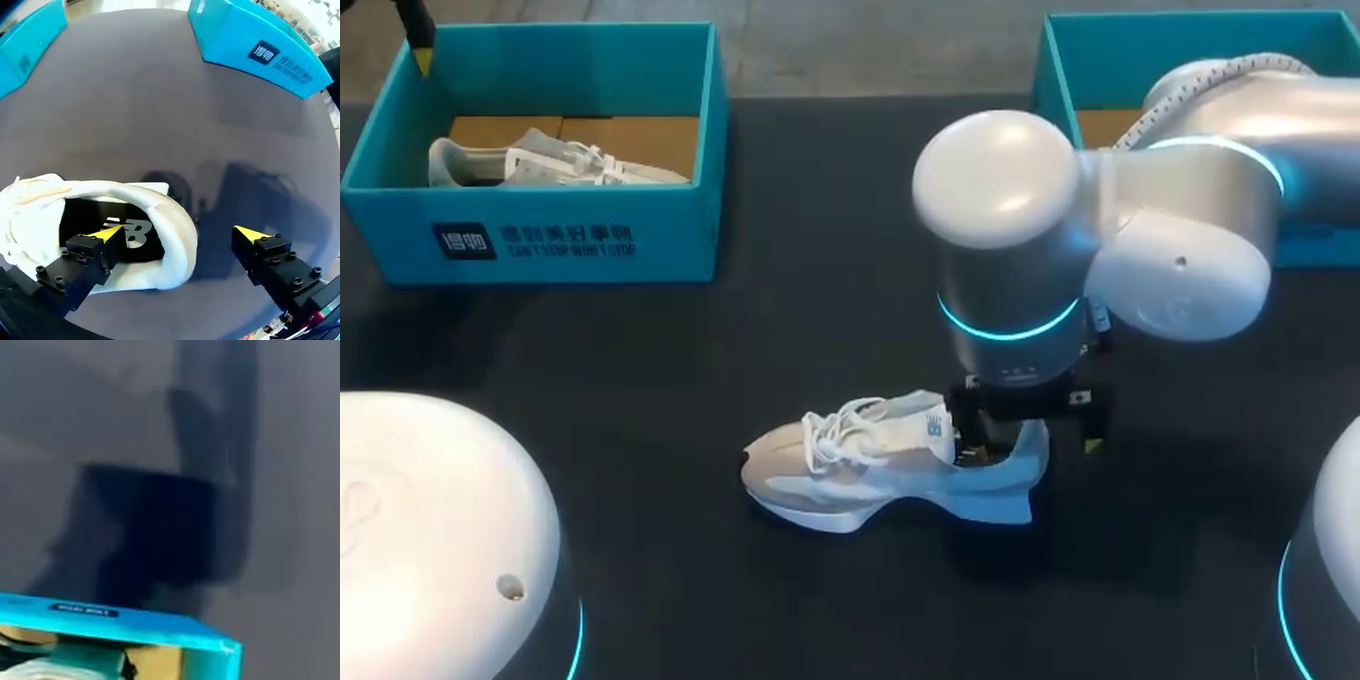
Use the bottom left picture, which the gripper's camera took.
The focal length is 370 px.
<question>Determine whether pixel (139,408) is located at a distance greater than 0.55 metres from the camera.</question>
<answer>No</answer>
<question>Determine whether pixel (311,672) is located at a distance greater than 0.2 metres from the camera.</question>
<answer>Yes</answer>
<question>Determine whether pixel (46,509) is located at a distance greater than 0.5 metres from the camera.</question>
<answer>No</answer>
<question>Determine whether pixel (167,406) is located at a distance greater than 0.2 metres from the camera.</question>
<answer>Yes</answer>
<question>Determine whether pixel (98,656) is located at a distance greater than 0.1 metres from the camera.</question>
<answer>Yes</answer>
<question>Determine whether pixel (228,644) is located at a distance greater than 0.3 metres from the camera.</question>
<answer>No</answer>
